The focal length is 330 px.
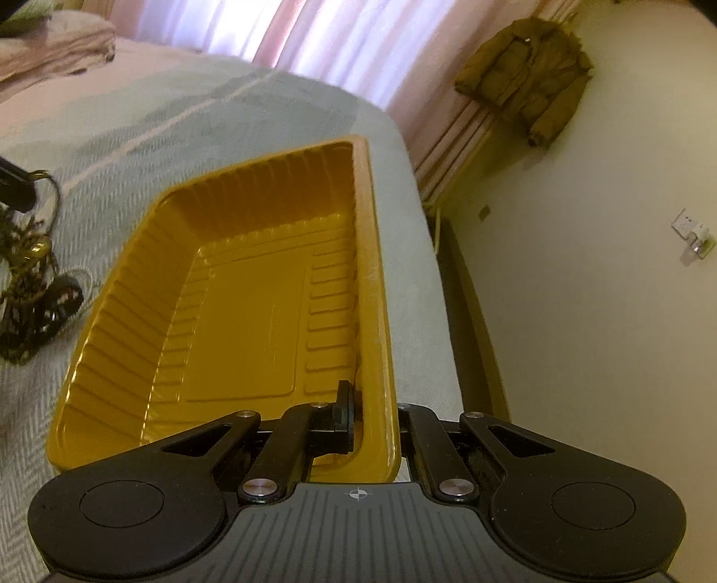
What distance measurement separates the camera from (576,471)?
0.056 meters

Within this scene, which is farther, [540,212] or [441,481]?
[540,212]

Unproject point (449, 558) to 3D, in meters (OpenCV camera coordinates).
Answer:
(0.014, 0.036, 0.040)

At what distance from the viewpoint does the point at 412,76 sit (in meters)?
1.453

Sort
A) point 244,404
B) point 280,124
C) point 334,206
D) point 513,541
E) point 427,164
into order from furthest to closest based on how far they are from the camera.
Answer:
point 427,164 → point 280,124 → point 334,206 → point 244,404 → point 513,541

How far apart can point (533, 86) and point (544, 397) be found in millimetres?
1521

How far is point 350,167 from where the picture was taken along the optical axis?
0.255 metres

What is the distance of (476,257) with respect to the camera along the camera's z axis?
181.8cm

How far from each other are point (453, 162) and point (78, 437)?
2.059 meters

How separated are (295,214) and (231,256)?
68 mm

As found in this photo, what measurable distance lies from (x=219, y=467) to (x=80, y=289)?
0.273 meters

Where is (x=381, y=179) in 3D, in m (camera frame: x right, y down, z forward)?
(0.050, -0.285, 0.627)

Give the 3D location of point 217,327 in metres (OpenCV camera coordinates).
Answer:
(-0.102, 0.003, 0.232)

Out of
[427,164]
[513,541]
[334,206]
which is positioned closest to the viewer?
[513,541]

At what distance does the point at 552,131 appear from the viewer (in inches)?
51.36

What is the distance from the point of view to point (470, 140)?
165.4 centimetres

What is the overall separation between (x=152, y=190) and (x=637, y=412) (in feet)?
4.163

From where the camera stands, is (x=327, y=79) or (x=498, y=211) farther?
(x=498, y=211)

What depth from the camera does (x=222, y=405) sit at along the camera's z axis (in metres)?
0.193

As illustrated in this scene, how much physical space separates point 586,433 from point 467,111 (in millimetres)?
1697

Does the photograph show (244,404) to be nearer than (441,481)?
No

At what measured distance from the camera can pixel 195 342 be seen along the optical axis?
0.743 feet

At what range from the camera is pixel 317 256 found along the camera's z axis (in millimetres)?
257
